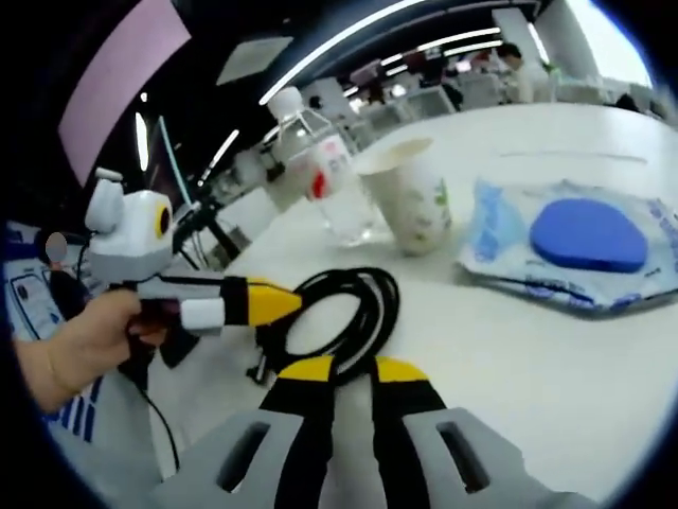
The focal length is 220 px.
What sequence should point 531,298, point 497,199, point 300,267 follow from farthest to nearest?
point 300,267
point 497,199
point 531,298

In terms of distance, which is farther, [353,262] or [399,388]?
[353,262]

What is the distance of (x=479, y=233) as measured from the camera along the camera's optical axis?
0.138 meters

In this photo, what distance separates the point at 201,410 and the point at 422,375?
0.205m

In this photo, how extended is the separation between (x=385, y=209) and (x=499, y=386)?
0.137 metres

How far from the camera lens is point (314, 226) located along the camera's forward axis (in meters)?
0.350

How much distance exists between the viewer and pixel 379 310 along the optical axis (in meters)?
0.151

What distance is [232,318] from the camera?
143 mm

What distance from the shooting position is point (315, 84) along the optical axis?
3867 mm

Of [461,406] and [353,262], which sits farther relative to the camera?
[353,262]

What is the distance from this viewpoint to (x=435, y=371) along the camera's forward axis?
0.102 m

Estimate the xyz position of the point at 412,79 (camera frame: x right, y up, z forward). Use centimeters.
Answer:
(87.3, 250.8, 229.5)

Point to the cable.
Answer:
[339,312]

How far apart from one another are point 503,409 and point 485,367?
1.03 inches

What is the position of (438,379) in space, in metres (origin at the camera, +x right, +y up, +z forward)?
(0.046, -0.062, 0.098)

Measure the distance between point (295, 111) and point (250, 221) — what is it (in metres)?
1.754

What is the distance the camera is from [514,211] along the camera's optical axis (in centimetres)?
14.2

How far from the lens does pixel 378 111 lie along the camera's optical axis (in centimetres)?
232.9
